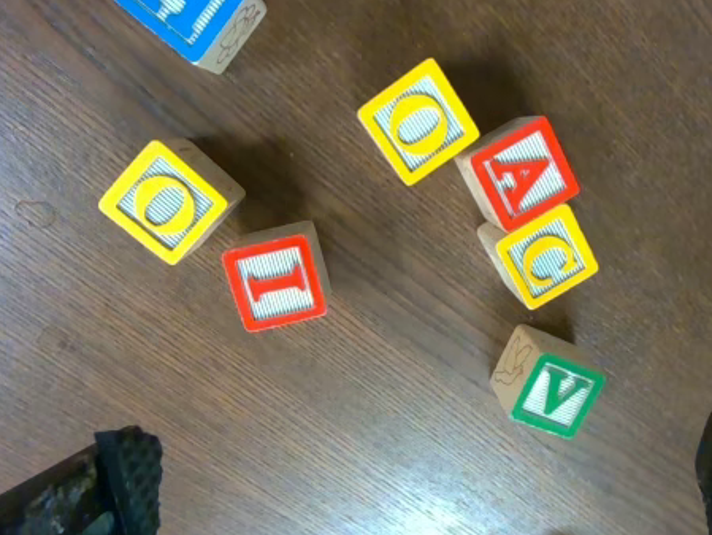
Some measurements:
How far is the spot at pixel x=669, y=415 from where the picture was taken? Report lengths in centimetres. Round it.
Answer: Roughly 23 cm from the viewpoint.
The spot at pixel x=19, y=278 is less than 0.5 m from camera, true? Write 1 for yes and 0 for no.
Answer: 1
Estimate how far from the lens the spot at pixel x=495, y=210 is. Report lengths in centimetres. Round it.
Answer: Somewhere near 17 cm.
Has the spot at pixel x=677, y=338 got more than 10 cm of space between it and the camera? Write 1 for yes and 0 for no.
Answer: 1
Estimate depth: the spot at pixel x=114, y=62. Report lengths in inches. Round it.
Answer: 8 in, roughly.
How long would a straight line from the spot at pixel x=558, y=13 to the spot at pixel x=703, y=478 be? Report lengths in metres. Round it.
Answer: Looks like 0.17 m.
